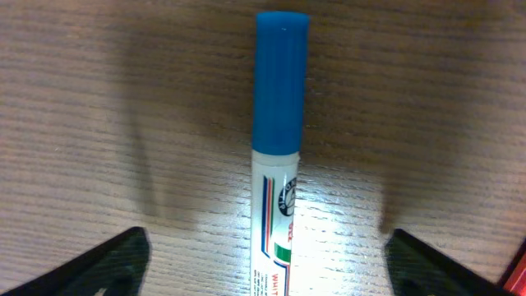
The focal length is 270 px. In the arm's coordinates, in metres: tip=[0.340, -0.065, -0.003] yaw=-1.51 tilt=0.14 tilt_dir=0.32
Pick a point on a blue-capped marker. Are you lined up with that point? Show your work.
Blue-capped marker: at (282, 32)
Going straight down, the gripper lands at: (262, 243)
Offset right in the image ~ 0.005 m
Offset up in the image ~ 0.069 m
Image right, in the arm's axes = (cos(yaw), sin(yaw)) = (cos(-1.51), sin(-1.51)) = (0.061, -0.998)
Image up, in the arm's axes = (-sin(yaw), cos(yaw)) = (0.998, 0.061)
Move = offset right * image right + offset up * image up = 0.005 * (0.061, -0.998) + 0.069 * (0.998, 0.061) = (0.069, -0.001) m
Goal = tip + move = (0.340, -0.065) + (0.069, -0.001) = (0.409, -0.066) m
Distance to move = sqrt(0.069**2 + (-0.001)**2) = 0.069 m
Lined up (within 0.02 m)? 0.069 >= 0.02, so no
